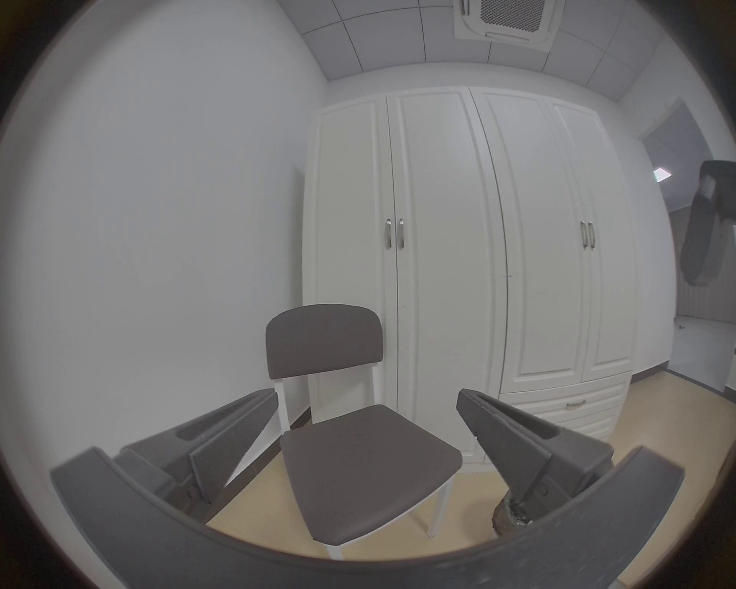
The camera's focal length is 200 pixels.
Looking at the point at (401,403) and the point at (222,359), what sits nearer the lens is the point at (222,359).
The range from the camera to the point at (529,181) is 56.7 centimetres.
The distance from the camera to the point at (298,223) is 109.7 centimetres.
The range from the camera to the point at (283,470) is 70.0 centimetres.
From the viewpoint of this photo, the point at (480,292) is 64.1 centimetres away.
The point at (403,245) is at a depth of 70.3 centimetres.
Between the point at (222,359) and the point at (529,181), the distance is 133.7 centimetres.
